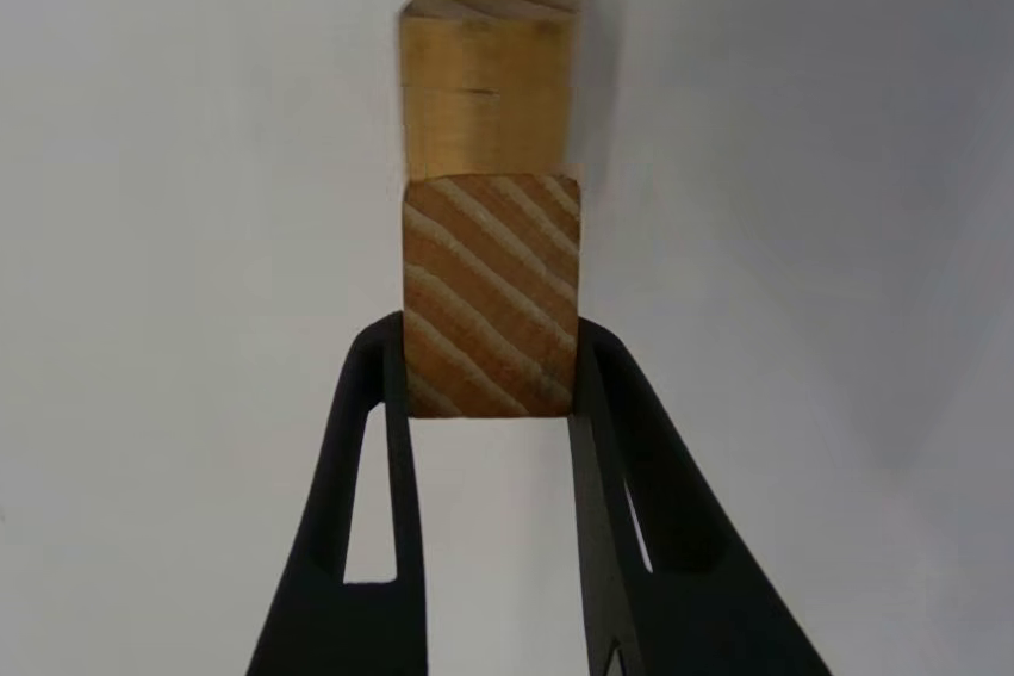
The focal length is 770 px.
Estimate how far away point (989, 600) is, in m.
0.237
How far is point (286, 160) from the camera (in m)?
0.202
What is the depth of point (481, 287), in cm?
10.8
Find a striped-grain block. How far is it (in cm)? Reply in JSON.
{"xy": [490, 224], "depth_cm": 10.6}
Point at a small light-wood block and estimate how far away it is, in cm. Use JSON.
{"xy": [490, 13], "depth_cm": 12.7}
